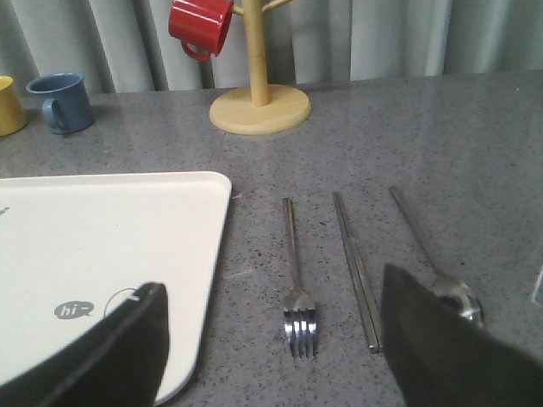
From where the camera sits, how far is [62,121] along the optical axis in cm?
59.1

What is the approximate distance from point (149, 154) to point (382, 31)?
39.7cm

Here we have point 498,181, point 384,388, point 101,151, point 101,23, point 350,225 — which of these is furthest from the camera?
point 101,23

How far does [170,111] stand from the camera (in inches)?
25.37

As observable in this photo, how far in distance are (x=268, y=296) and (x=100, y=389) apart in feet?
0.902

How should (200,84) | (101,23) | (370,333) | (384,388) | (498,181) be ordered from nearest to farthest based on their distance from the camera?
(384,388) < (370,333) < (498,181) < (101,23) < (200,84)

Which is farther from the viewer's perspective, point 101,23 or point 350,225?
point 101,23

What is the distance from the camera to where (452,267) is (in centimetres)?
35.8

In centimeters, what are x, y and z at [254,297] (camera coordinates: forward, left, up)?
(34.7, 1.4, -7.6)

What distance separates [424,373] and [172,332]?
26.2 centimetres

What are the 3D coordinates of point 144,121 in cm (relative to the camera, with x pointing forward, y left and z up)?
(62.3, 18.7, 12.1)

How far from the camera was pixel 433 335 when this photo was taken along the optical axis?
0.087 metres

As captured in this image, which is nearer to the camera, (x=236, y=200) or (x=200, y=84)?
(x=236, y=200)

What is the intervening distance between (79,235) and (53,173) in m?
0.143

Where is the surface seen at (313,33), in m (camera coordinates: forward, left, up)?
(0.659, -0.065, 0.266)

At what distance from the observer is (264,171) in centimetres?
49.3

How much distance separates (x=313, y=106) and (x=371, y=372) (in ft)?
1.387

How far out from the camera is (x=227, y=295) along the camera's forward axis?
0.349m

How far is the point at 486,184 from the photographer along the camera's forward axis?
44.3 cm

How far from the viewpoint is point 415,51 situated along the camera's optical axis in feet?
2.209

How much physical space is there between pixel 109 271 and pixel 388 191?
0.284 meters

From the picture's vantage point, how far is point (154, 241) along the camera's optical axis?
40.7 centimetres

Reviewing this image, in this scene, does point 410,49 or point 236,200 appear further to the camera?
point 410,49
